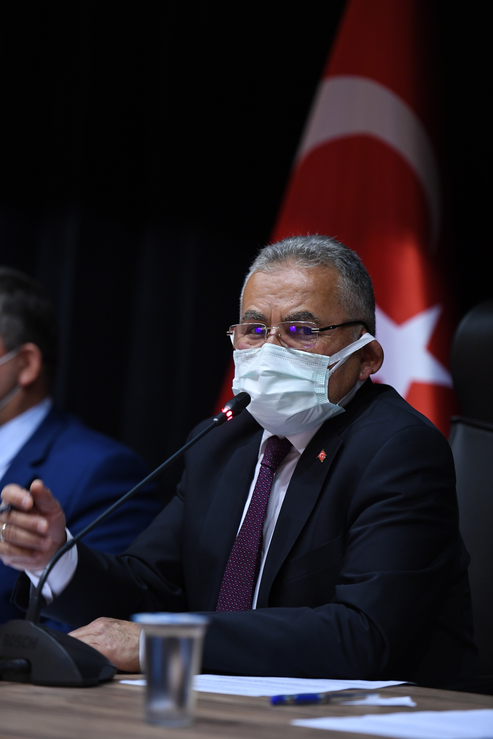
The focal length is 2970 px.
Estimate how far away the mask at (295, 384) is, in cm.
366.0
